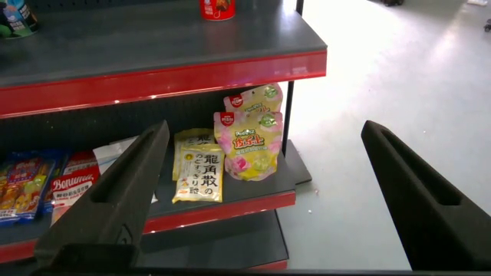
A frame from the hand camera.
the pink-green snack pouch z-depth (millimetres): 654
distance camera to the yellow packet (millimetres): 743
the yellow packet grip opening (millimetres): 120
